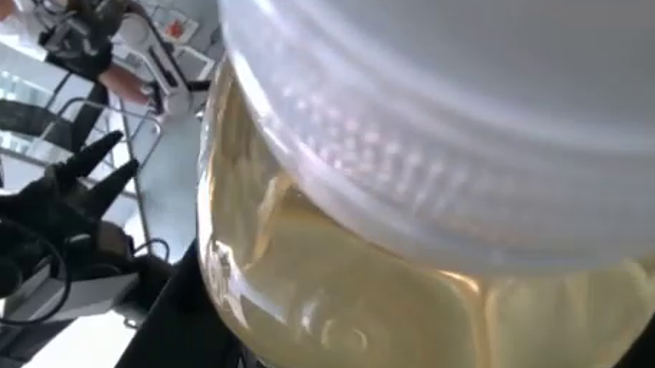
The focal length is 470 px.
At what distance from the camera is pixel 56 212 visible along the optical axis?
22.50 inches

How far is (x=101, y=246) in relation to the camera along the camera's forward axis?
59.1cm

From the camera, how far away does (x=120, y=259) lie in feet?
1.979

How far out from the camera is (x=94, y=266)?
0.587 m
